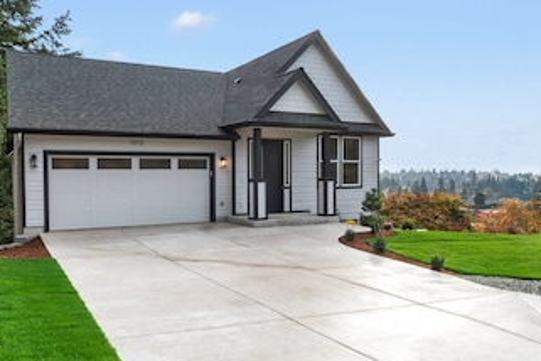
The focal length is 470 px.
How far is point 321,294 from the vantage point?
264 inches

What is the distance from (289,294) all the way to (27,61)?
12263 millimetres

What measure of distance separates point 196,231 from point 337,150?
6.13 m

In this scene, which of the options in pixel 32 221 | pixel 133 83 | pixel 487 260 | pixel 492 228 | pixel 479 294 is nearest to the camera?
pixel 479 294

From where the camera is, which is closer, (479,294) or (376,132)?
(479,294)

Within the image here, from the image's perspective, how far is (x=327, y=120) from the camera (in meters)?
15.3

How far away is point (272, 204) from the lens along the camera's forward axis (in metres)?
15.8

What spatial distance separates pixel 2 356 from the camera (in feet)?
12.5

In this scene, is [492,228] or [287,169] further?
[492,228]

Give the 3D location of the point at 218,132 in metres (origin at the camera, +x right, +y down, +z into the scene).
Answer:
(-1.68, -1.51, 14.66)

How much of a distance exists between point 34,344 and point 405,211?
2146cm

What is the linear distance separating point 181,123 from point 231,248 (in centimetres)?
545

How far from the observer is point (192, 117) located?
1490 cm

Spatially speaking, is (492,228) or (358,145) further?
(492,228)

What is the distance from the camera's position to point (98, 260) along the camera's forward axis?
8.73m

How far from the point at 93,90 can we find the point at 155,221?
14.9 ft

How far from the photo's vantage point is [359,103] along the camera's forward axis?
17162 millimetres

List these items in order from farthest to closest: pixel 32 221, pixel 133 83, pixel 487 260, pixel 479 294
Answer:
pixel 133 83 > pixel 32 221 > pixel 487 260 > pixel 479 294

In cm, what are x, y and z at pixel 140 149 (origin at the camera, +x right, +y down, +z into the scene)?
(-388, -93, 1372)

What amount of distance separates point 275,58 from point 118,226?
8087 millimetres

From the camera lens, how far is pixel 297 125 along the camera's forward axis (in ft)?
47.4

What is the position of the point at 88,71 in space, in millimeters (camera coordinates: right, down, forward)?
(-5997, -3565, 15071)

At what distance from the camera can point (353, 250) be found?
10589 millimetres
